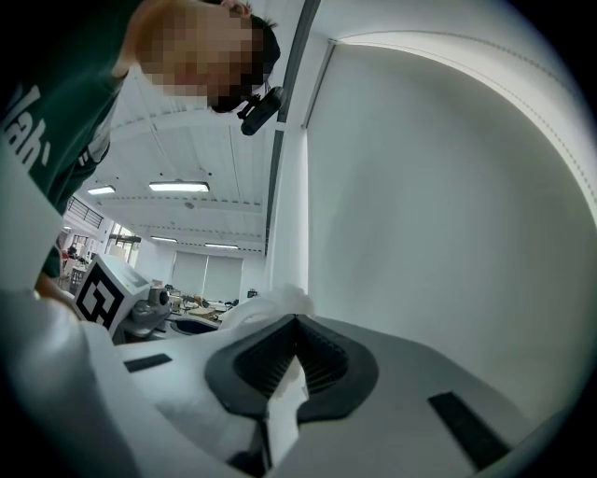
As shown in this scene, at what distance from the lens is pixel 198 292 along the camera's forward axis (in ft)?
15.58

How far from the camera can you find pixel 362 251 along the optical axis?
30.5 cm

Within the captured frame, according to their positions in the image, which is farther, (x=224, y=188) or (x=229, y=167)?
(x=224, y=188)

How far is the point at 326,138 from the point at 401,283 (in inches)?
26.56

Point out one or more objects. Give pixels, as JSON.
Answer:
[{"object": "duster fluff", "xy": [270, 303]}]

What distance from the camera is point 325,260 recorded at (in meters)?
0.50

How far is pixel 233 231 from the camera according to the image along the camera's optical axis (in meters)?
4.02

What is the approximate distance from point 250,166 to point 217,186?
2.611 ft

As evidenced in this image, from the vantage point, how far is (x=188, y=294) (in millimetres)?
4605

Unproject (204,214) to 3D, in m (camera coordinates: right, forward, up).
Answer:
(-2.310, 3.036, 0.627)

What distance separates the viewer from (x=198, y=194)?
2351 millimetres

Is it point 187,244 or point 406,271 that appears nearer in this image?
point 406,271

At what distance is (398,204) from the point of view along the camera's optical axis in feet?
0.69

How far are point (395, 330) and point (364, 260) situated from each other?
15.4 cm

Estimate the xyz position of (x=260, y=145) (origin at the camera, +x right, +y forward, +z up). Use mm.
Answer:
(-491, 1560, 1204)

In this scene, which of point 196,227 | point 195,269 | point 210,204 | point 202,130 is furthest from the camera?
point 195,269

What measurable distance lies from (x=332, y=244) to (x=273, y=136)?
143.7 centimetres

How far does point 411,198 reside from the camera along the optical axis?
18.2 centimetres
